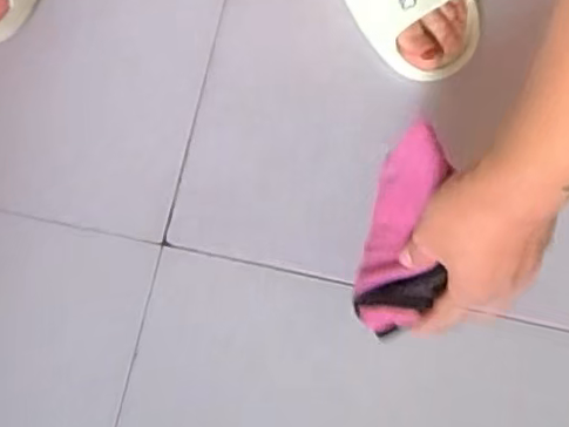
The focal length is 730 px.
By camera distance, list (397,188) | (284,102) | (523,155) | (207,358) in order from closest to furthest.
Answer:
(523,155)
(397,188)
(207,358)
(284,102)

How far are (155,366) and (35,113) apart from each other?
0.879 ft

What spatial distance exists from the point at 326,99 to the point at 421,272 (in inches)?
9.39

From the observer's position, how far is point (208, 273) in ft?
2.076

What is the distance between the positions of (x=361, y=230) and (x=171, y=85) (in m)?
0.223

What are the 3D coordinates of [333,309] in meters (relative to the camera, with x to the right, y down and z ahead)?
(0.043, 0.084, 0.643)

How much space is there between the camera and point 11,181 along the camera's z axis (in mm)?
658

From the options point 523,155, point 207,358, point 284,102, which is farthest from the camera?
point 284,102

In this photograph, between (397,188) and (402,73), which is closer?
(397,188)

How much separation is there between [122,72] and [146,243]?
17.3 cm

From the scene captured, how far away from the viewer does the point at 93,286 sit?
636 millimetres

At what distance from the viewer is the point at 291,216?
654 millimetres

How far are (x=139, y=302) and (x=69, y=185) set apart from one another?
0.432 feet

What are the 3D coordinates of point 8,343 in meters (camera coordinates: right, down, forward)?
(-0.239, 0.113, 0.625)

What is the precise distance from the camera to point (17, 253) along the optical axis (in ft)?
2.105

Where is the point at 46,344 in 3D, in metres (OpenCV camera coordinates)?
(-0.206, 0.113, 0.625)

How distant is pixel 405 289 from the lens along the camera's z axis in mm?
508

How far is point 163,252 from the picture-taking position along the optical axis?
629 mm

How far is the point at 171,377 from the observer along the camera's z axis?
1.979ft

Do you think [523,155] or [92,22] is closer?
[523,155]

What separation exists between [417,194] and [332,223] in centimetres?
15.4

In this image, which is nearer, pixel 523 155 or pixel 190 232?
pixel 523 155

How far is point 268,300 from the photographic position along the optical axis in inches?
24.97
